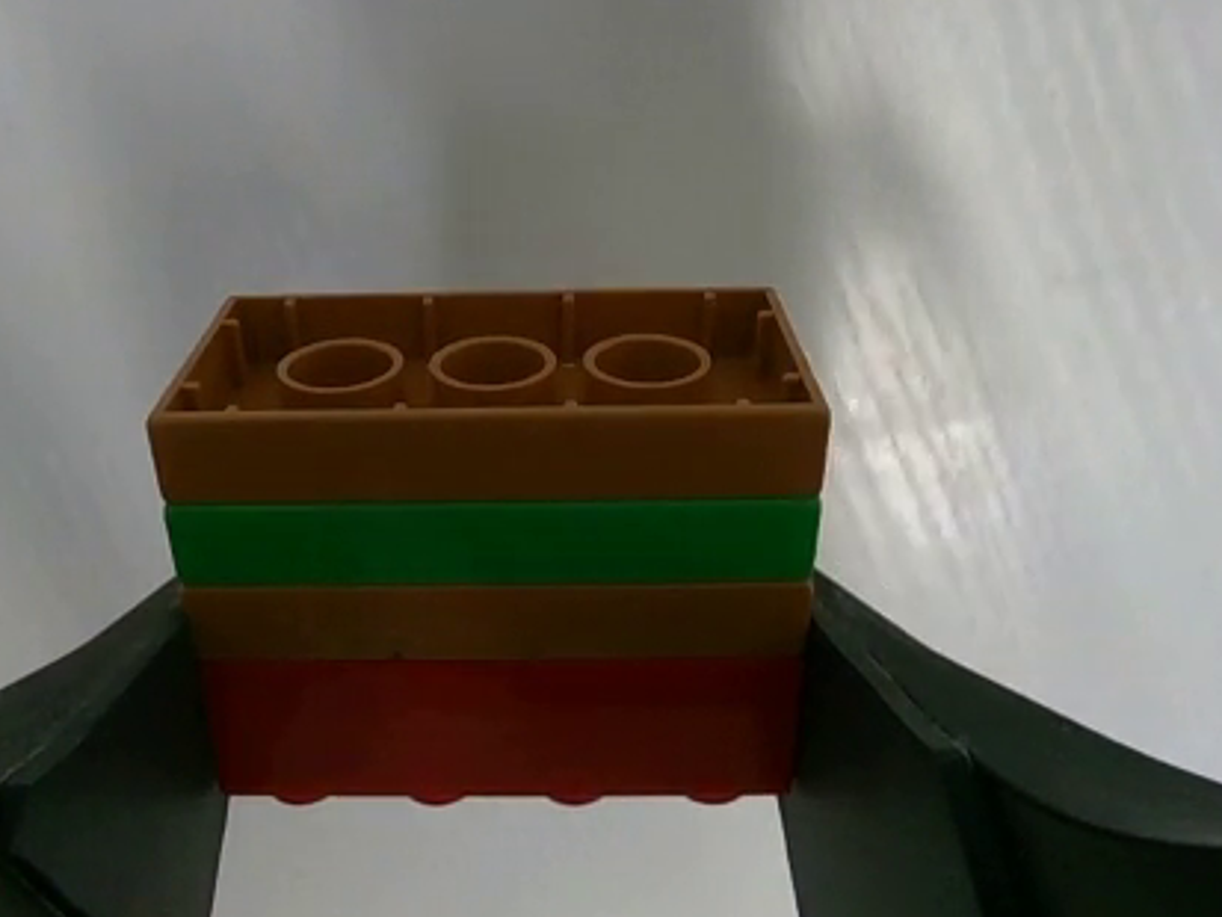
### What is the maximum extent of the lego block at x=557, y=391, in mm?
62 millimeters

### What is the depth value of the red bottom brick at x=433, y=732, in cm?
12.3 centimeters

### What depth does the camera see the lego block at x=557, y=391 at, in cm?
11.8 centimeters

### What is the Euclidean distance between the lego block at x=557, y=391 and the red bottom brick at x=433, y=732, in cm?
3.8 centimeters

